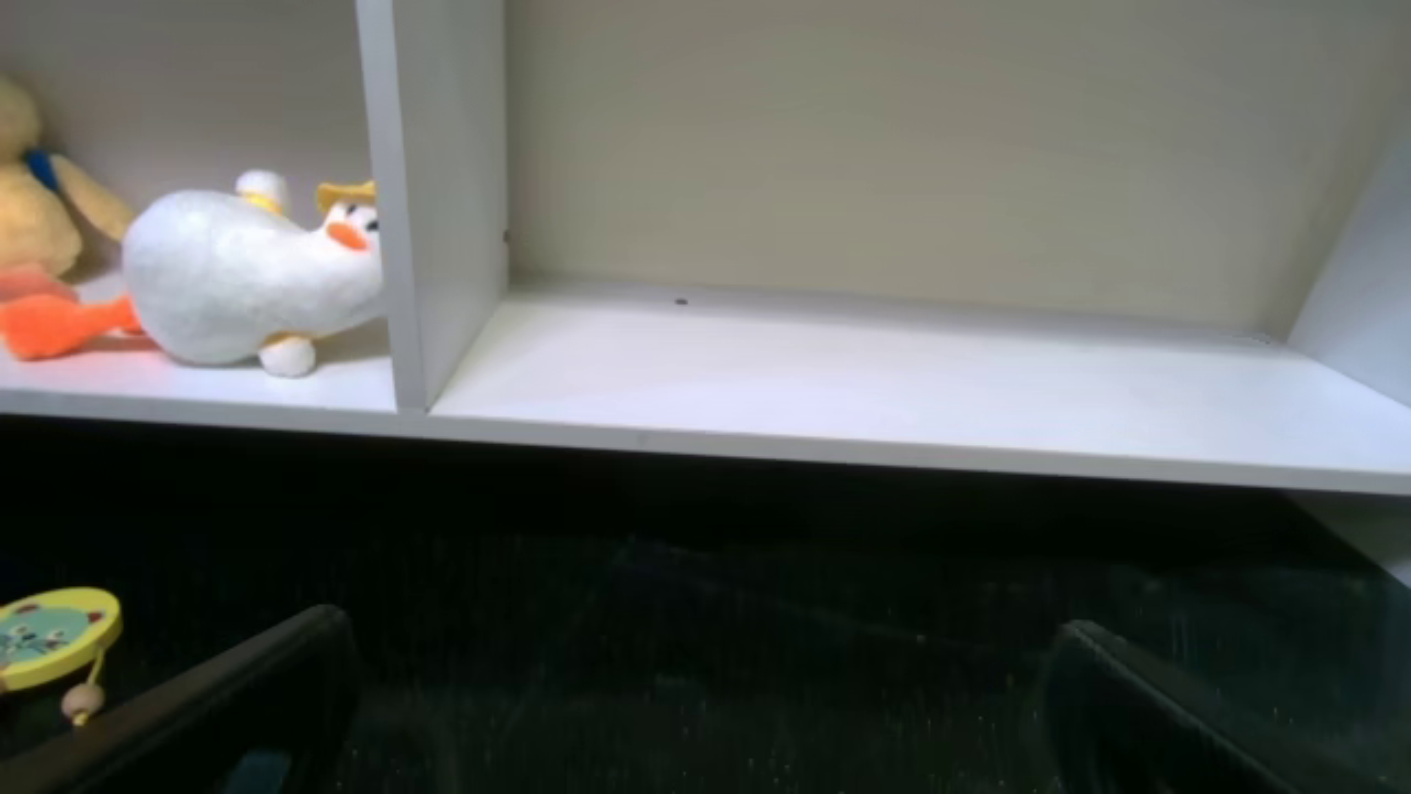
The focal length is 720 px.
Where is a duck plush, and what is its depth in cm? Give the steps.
Pixel: (252, 285)
Opposite edges: (187, 360), (198, 191)
Span in pixels = √((198 − 187)² + (360 − 191)²) = 169 px
Physical span ≈ 7.5 cm
Depth = focal length × physical span ÷ span in pixels = 720 × 7.5 ÷ 169 = 32.0 cm
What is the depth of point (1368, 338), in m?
0.44
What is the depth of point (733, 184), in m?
0.45
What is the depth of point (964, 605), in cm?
35.1
